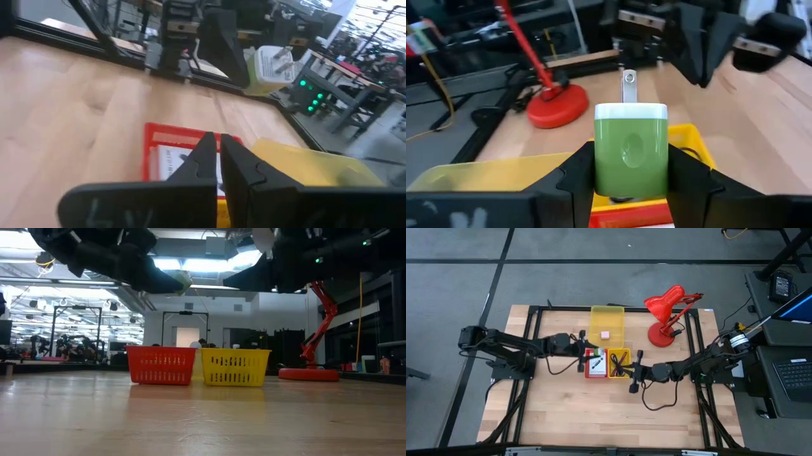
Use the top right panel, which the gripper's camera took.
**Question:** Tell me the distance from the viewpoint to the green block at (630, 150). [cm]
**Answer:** approx. 8 centimeters

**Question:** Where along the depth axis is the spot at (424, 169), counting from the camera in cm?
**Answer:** approx. 183 centimeters

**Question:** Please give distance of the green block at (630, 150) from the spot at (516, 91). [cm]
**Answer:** approx. 60 centimeters

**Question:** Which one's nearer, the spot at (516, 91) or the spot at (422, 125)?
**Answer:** the spot at (516, 91)

